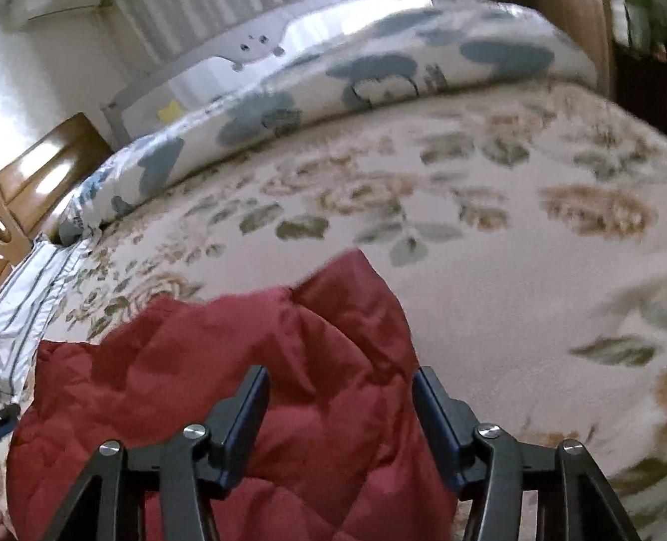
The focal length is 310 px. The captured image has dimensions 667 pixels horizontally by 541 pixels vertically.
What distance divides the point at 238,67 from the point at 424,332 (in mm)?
1401

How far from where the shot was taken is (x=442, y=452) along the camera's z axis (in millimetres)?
74

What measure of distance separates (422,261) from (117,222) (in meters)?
0.939

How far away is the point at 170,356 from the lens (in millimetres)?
162

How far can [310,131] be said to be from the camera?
647mm

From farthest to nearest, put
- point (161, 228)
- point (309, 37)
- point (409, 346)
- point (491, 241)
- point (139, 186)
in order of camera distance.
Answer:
point (309, 37) → point (139, 186) → point (161, 228) → point (491, 241) → point (409, 346)

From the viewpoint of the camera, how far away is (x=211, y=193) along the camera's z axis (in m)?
0.601

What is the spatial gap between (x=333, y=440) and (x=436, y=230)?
242 mm

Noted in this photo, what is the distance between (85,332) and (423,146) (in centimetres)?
67.7

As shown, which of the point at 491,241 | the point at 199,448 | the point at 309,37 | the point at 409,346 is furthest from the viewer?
the point at 309,37

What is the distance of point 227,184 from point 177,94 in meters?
1.031

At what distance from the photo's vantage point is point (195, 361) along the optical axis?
155 mm

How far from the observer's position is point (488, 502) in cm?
4.6

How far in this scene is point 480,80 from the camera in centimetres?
57.8

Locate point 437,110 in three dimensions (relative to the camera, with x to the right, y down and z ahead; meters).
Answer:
(0.206, -0.326, 0.532)

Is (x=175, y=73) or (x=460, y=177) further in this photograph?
(x=175, y=73)

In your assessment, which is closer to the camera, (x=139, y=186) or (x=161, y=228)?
(x=161, y=228)

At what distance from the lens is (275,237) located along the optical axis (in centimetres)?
39.3

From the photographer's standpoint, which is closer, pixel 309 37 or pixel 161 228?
pixel 161 228

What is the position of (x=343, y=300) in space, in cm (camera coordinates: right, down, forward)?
(0.6, 1.6, 16.6)

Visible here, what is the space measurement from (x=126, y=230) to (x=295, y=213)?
0.579 metres

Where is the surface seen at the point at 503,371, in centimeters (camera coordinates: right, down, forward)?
(11.7, 6.8, 17.8)

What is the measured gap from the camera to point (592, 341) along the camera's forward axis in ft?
0.522
